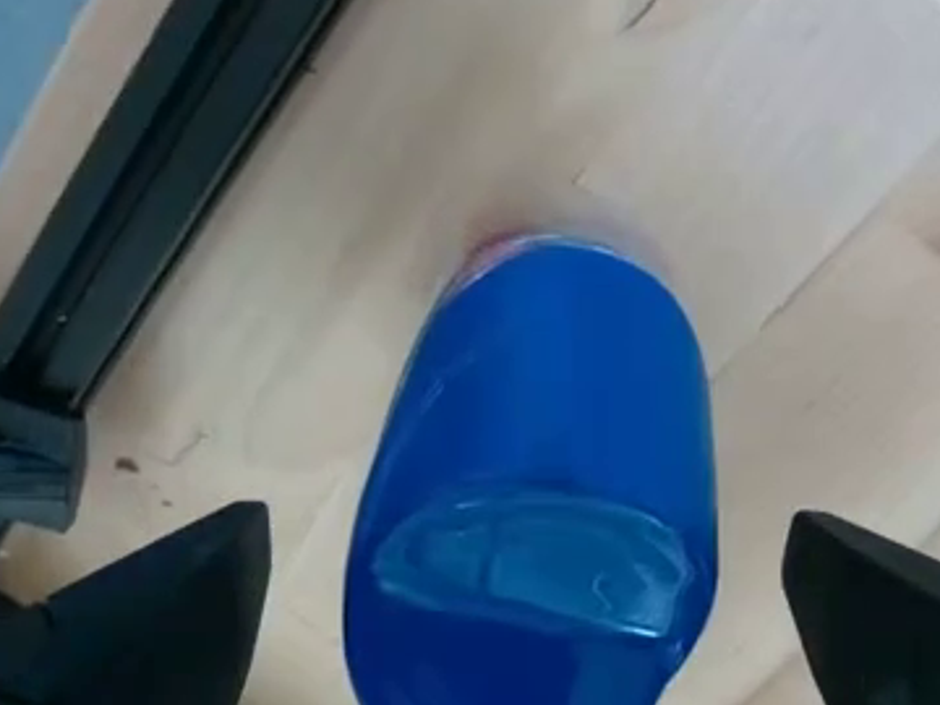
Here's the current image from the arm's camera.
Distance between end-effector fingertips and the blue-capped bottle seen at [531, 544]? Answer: Around 0.026 metres
